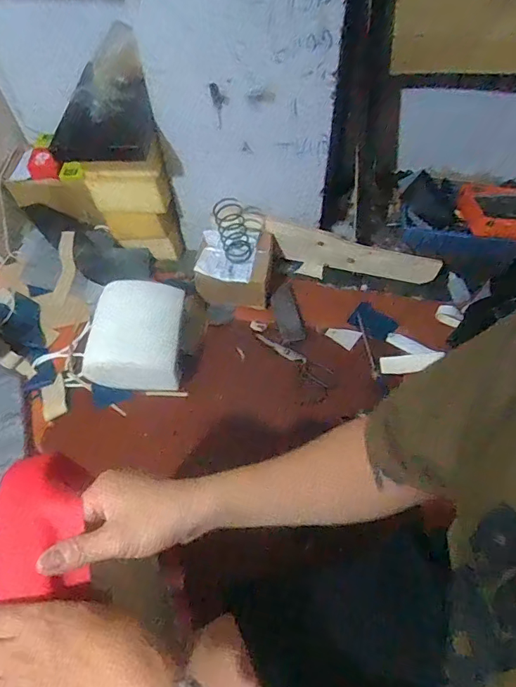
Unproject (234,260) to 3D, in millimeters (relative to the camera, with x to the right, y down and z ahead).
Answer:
(-50, -174, 961)

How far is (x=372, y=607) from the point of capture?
1.591 ft

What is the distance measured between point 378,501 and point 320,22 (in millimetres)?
676

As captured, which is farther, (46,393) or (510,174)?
(510,174)

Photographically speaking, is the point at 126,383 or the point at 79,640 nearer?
the point at 79,640

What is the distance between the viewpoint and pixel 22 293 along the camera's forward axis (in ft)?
3.504

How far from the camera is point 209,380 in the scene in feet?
3.075

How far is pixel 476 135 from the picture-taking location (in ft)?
3.474

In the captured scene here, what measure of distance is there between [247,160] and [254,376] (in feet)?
1.417

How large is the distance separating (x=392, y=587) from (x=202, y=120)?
0.792m

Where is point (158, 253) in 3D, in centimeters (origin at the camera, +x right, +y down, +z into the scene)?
(-23.2, -21.1, 106.3)

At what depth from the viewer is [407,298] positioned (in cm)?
103.2

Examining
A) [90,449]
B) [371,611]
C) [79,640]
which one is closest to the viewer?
[79,640]

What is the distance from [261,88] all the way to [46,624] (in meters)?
0.785

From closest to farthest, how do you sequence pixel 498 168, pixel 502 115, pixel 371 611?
pixel 371 611
pixel 502 115
pixel 498 168

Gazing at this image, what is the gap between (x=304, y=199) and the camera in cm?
97.5

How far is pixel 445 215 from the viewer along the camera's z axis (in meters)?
1.116

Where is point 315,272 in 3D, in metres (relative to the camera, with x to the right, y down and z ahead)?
(0.133, -0.165, 1.054)

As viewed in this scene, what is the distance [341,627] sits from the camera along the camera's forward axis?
1.568 ft

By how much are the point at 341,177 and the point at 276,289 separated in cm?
34.9

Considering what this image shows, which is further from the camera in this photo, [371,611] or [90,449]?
[90,449]

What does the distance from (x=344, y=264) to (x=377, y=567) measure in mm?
690

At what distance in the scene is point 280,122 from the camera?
0.813 m
